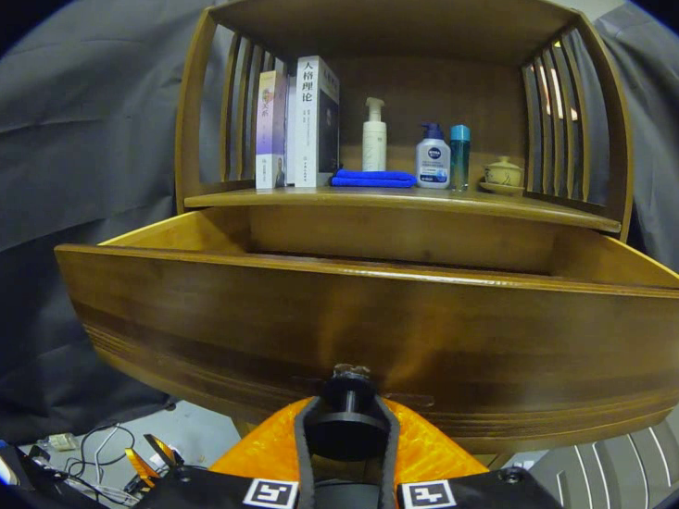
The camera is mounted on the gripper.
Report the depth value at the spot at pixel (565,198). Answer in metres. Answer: 0.359 metres
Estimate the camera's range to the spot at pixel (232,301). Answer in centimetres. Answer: 14.1 centimetres
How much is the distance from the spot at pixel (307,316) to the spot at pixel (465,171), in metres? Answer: 0.477 metres
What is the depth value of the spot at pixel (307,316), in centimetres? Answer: 13.6 centimetres
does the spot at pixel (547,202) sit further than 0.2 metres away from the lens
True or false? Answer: true
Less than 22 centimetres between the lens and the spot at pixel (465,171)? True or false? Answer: false
